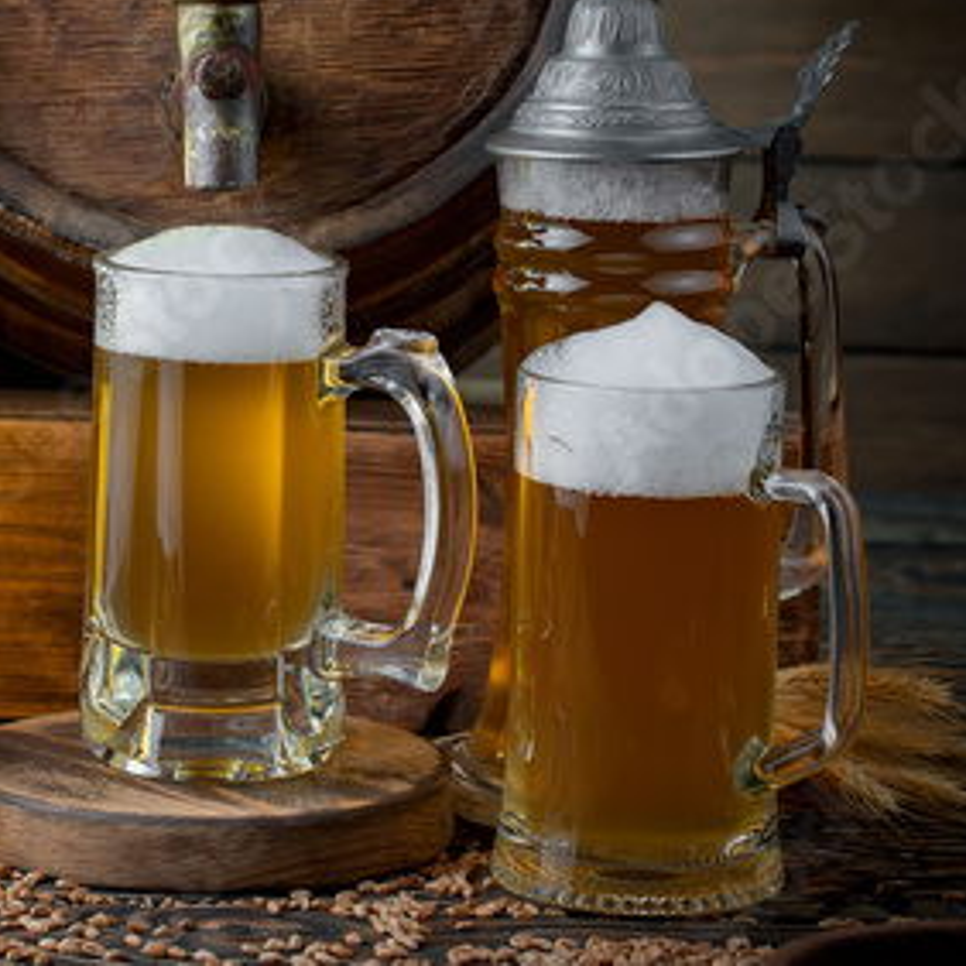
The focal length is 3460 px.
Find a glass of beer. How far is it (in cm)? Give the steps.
Location: (659, 621)
Endpoints: (652, 909), (666, 306)
Apparent size = √((666 − 652)² + (909 − 306)²) = 603 px
Real size ≈ 18.0 cm
Depth = focal length × real size ÷ apparent size = 3460 × 18.0 ÷ 603 = 103.3 cm
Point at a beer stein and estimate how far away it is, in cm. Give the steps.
Location: (642, 248)
Endpoints: (491, 816), (655, 8)
Apparent size = √((655 − 491)² + (816 − 8)²) = 824 px
Real size ≈ 26.1 cm
Depth = focal length × real size ÷ apparent size = 3460 × 26.1 ÷ 824 = 109.6 cm
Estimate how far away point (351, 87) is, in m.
1.276
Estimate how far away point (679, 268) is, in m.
1.096
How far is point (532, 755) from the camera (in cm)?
105.3
